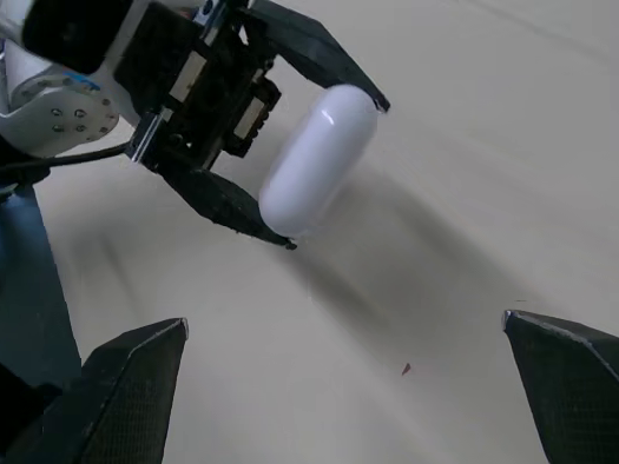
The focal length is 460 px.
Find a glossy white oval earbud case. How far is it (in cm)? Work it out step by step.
Location: (333, 138)
Opposite edges: (273, 231), (361, 89)
Apparent span = sqrt((361 - 273)^2 + (231 - 89)^2) = 167 px
Actual span: about 5.4 cm
Distance = focal length * actual span / apparent span = 460 * 5.4 / 167 = 14.9 cm
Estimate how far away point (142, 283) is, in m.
0.323
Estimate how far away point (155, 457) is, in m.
0.083
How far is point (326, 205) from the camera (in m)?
0.156
